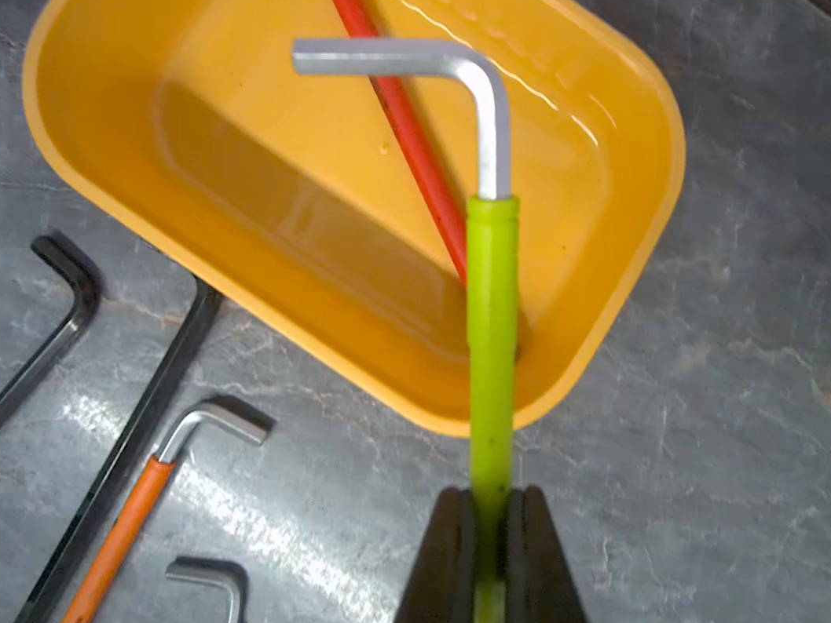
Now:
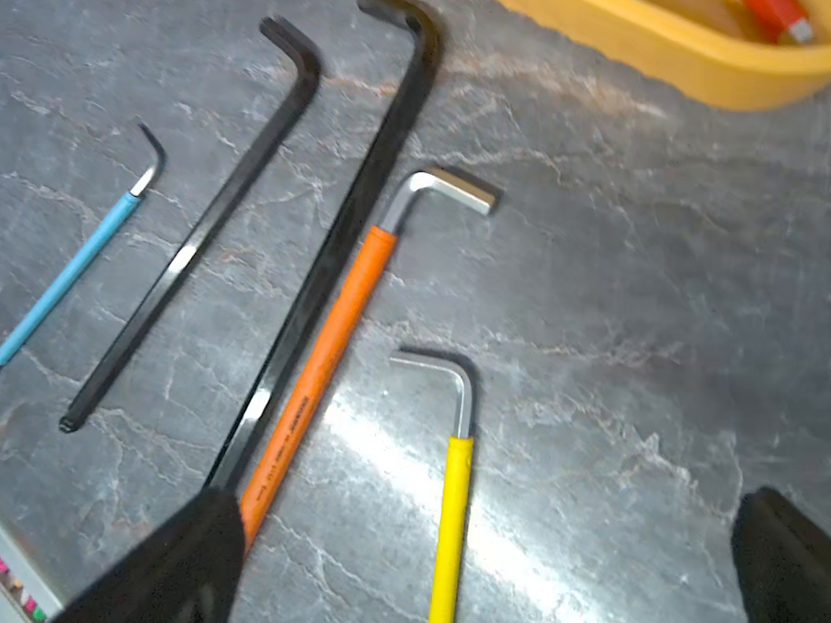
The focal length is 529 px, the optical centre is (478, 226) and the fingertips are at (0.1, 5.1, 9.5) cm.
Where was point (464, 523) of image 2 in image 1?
out of view
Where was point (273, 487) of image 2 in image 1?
out of view
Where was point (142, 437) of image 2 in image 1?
out of view
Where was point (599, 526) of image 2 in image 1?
out of view
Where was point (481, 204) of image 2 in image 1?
[252, 437]
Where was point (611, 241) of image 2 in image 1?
[362, 465]
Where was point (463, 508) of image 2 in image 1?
out of view
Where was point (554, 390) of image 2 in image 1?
[311, 587]
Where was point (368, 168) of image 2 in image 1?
[151, 395]
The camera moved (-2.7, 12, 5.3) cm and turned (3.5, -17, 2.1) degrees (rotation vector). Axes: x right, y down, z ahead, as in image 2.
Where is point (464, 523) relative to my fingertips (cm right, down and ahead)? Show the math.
In image 1: out of view, so can't triangulate
Depth by eye ≈ 19.9 cm
Right of the camera ≈ -0.5 cm
Down from the camera ≈ 10.5 cm
From the fingertips = (right, down, depth) - fingertips = (-0.5, 10.5, 19.9) - (0.1, 5.1, 9.5) = (-0.6, 5.4, 10.4) cm
Between the fingers? no
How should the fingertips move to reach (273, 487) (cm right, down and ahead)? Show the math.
In image 1: out of view, so can't triangulate
Depth by eye ≈ 21.4 cm
Right of the camera ≈ -8.3 cm
Down from the camera ≈ 9.9 cm
From the fingertips = (right, down, depth) - fingertips = (-8.3, 9.9, 21.4) - (0.1, 5.1, 9.5) = (-8.4, 4.8, 11.9) cm
Between the fingers? no
